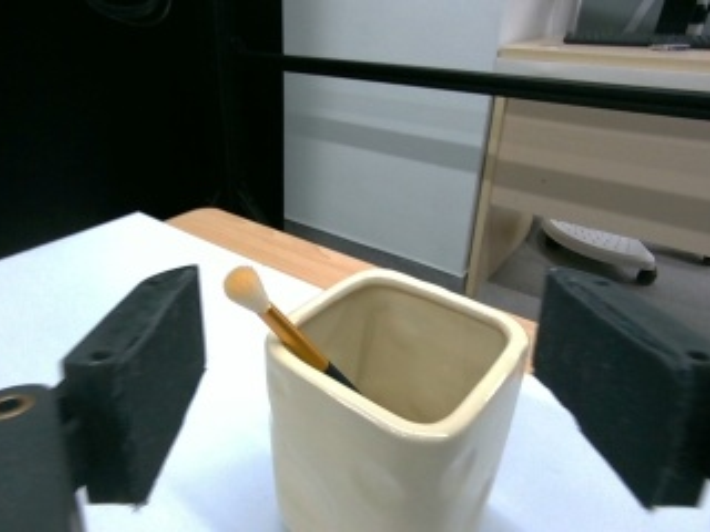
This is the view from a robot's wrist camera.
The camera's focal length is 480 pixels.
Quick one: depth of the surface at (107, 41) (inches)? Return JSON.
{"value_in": 48.2}

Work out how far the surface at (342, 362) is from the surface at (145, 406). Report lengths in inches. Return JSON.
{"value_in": 6.6}

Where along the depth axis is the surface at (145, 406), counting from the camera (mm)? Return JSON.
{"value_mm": 70}

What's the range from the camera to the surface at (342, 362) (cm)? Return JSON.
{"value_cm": 23.2}

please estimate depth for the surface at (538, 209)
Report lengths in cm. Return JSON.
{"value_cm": 135.3}

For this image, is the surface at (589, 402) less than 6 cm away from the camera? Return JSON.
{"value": false}

